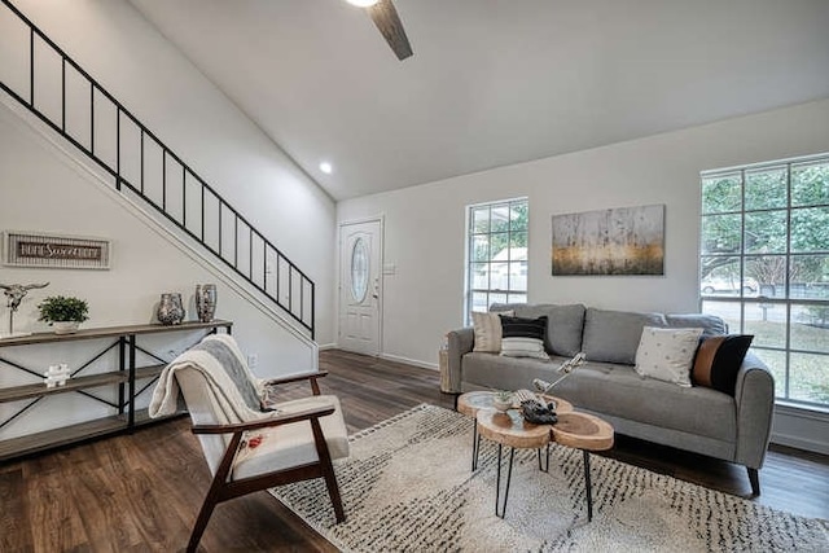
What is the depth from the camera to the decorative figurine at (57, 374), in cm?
270.3
